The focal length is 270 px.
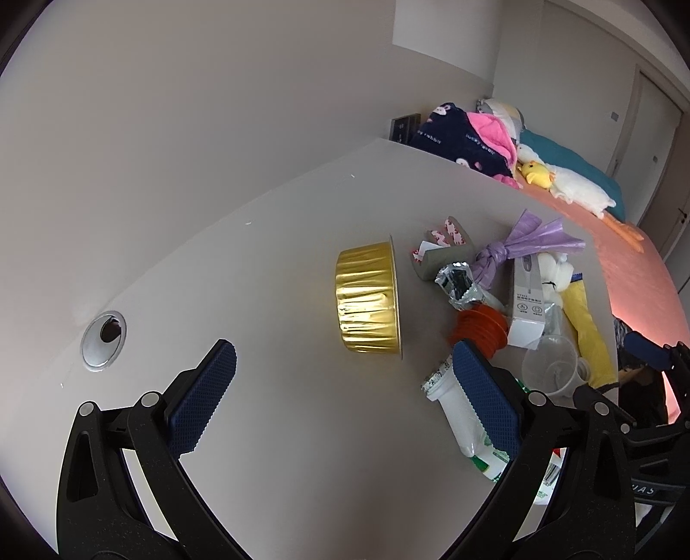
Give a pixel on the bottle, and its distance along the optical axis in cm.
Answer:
(453, 414), 12.5 cm

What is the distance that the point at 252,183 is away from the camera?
0.976 feet

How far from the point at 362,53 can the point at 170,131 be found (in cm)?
32.8

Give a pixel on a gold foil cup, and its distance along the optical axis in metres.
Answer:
(369, 302), 0.137 metres

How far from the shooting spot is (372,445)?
13.8 cm

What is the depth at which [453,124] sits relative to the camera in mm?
531

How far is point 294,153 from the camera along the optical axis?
0.334 metres

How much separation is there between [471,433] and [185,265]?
10.65 inches

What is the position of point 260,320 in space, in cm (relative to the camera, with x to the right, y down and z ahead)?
(-6.6, 3.6, 19.6)

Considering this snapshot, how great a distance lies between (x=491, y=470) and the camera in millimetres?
103

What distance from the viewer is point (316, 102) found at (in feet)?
1.020

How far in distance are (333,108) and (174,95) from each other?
0.250 meters

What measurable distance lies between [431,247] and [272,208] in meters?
0.187

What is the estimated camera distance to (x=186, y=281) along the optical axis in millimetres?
215

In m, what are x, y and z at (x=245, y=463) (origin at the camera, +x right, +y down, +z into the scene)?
(-0.061, 0.114, 0.122)

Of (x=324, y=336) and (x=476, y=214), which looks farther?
(x=476, y=214)

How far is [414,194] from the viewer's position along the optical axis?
1.133 feet

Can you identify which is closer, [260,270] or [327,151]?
[260,270]

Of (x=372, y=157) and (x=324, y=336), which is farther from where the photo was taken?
(x=372, y=157)
